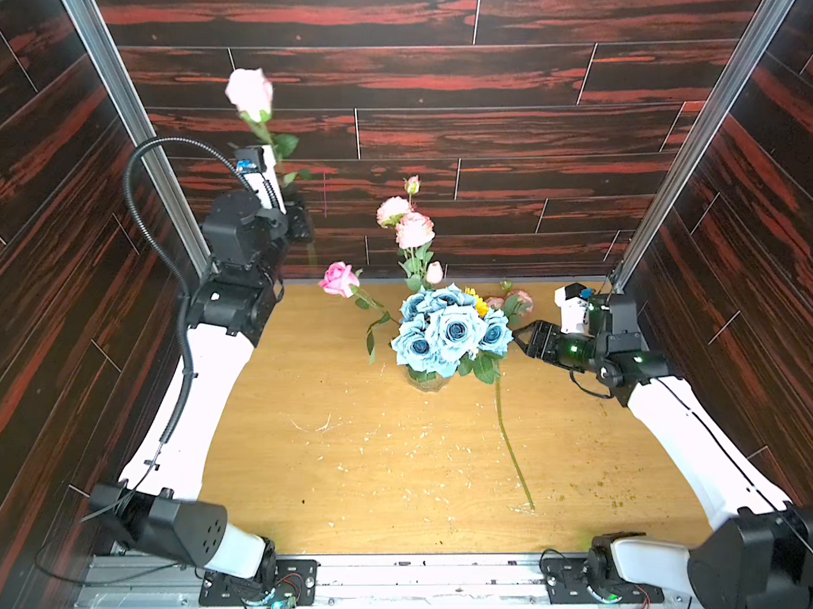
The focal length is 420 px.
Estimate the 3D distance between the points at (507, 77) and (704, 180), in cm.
49.5
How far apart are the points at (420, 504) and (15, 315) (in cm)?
74.2
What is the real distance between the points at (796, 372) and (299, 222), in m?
0.839
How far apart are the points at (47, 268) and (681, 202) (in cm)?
130.9
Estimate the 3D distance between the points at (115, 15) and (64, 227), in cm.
39.3
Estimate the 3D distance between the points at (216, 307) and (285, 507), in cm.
52.7
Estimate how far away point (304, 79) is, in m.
0.822
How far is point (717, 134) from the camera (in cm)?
88.9
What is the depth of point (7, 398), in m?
0.606
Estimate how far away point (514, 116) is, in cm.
88.4
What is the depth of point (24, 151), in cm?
64.0
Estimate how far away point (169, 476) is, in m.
0.408
